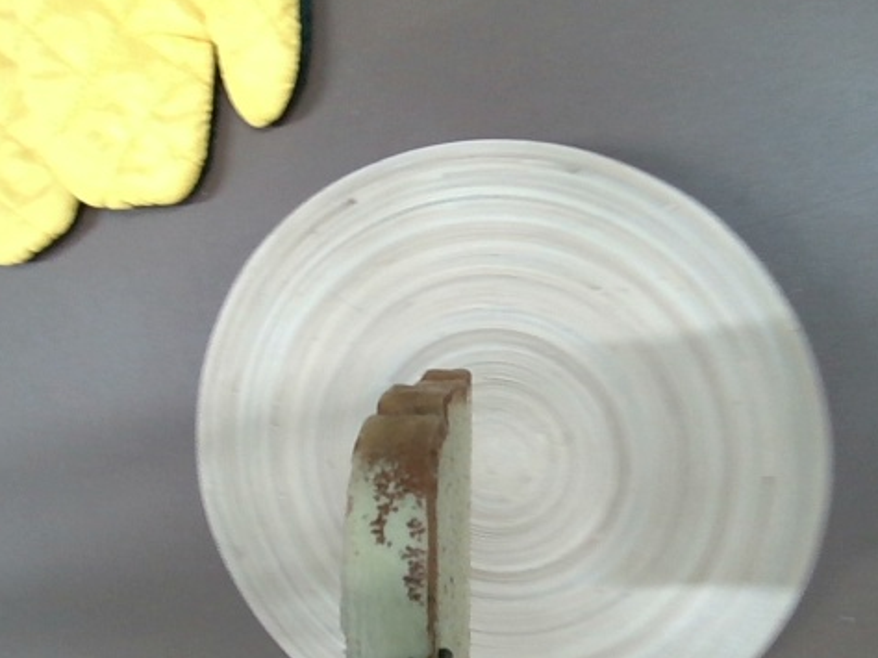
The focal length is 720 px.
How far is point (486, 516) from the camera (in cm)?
37.9
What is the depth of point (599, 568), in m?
0.363
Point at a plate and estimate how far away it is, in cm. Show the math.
Pixel: (651, 469)
Edges: (211, 337), (817, 540)
Apparent span = √((817 − 211)² + (540 − 337)²) = 639 px
True span ≈ 29.7 cm
Depth = focal length × true span / apparent span = 720 × 29.7 / 639 = 33.5 cm
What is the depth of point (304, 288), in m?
0.352
